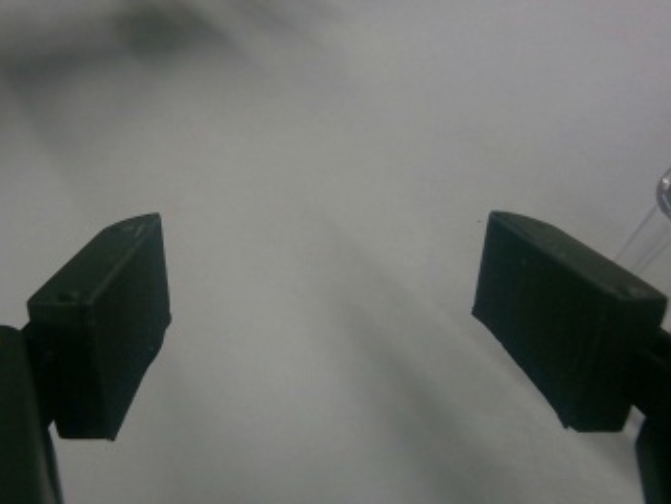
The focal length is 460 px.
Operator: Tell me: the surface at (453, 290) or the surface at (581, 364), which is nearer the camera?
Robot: the surface at (581, 364)
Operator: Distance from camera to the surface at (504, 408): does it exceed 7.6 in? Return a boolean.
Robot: false
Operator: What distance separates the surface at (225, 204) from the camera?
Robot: about 8.0 in
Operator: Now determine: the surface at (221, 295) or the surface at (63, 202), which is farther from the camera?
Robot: the surface at (63, 202)
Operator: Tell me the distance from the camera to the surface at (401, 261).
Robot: about 6.9 in
